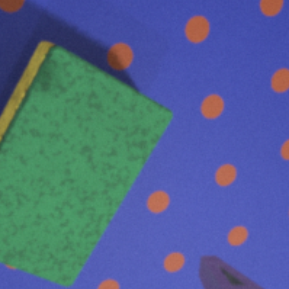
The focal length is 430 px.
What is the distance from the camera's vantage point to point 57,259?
0.583ft

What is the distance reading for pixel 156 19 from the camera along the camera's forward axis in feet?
0.647

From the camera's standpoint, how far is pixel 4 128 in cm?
16.1

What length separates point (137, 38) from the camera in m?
0.196

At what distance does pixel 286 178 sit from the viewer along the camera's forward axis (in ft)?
0.828

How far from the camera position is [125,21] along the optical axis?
19.2cm

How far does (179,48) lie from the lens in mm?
206

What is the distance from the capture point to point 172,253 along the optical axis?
239 millimetres

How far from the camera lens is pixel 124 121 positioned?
171mm
